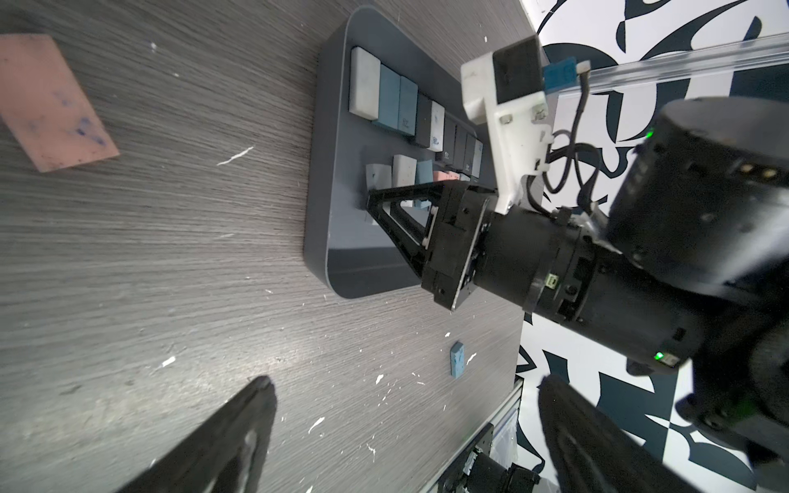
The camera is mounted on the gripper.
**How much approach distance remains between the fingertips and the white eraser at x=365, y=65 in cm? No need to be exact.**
About 19 centimeters, forward only.

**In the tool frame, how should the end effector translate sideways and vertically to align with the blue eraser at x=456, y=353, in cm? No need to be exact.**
Aligning the claw with the blue eraser at x=456, y=353 in the tool frame takes 8 centimeters to the right and 25 centimeters down.

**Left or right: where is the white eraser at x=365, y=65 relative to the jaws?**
My answer: left.

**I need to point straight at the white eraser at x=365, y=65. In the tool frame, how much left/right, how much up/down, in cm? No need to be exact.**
Go 3 centimeters to the left and 10 centimeters up.

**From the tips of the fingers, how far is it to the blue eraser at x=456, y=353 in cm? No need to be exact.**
approx 35 centimeters

